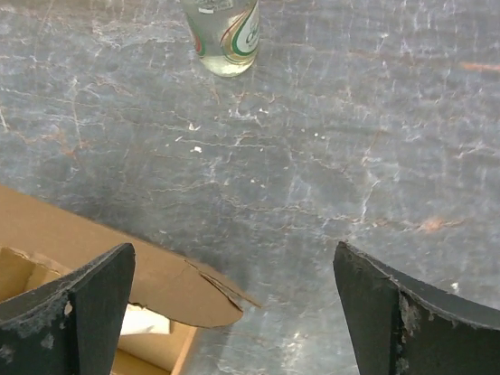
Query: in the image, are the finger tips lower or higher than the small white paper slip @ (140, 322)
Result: higher
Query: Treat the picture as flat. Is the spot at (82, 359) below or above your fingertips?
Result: below
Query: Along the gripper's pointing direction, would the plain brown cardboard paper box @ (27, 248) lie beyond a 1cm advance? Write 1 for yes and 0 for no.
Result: 1
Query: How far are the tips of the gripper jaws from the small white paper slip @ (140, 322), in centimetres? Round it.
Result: ~20cm
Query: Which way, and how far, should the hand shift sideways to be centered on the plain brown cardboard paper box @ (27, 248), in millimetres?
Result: left by 107mm
